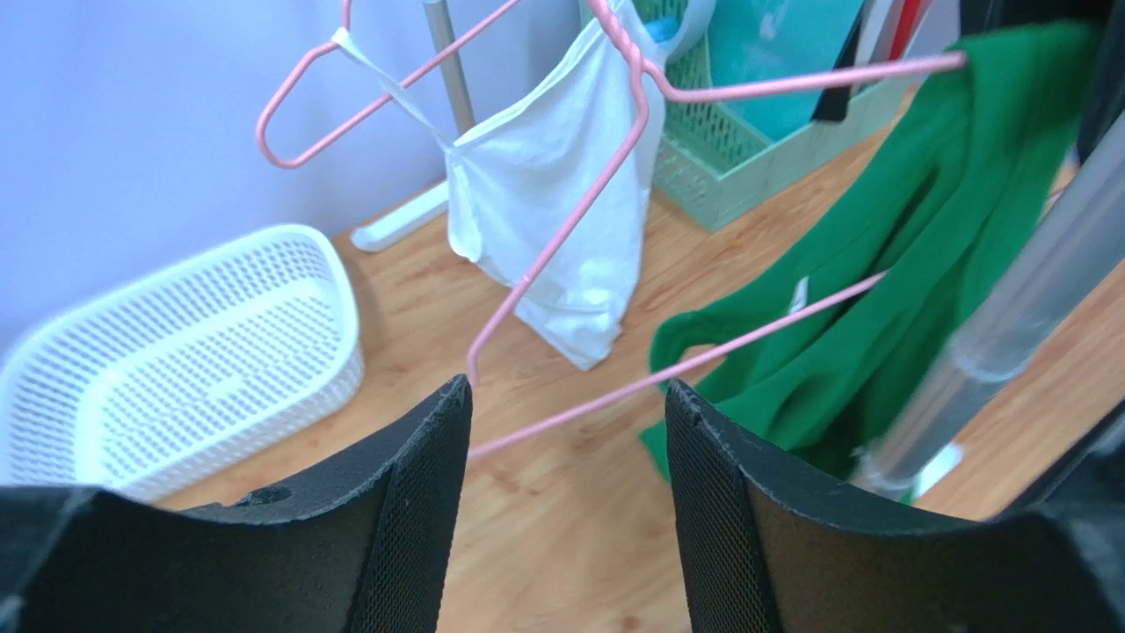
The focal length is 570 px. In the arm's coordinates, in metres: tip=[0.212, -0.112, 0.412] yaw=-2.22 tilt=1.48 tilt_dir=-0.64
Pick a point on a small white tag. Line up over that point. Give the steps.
Small white tag: at (801, 294)
Where the gripper would land: (618, 613)
Gap right in the image ≈ 0.096 m
Gap up in the image ≈ 0.087 m
Image right, in the arm's axes = (cos(yaw), sin(yaw)) = (cos(-2.22), sin(-2.22)) = (-0.605, -0.797)
Image up, in the arm's axes = (-sin(yaw), cos(yaw)) = (0.797, -0.605)
Move = gap right × image right + gap up × image up = 0.096 × (-0.605, -0.797) + 0.087 × (0.797, -0.605) = (0.011, -0.129) m
Goal = tip + move = (0.212, -0.112) + (0.011, -0.129) = (0.223, -0.241) m
Distance to move = √(0.011² + (-0.129)²) = 0.129 m
Lined up already (within 0.02 m)? 0.129 ≥ 0.02, so no
